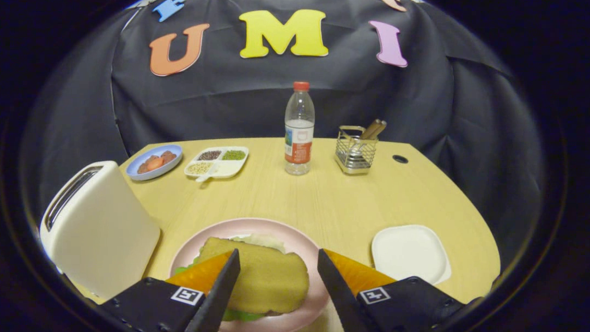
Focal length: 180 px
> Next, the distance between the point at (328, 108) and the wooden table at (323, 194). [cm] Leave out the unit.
49.8
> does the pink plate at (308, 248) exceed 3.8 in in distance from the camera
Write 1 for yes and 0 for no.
1
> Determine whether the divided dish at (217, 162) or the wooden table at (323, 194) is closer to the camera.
wooden table
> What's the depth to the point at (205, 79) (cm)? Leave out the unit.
57.4
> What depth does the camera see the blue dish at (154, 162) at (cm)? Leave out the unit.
39.9
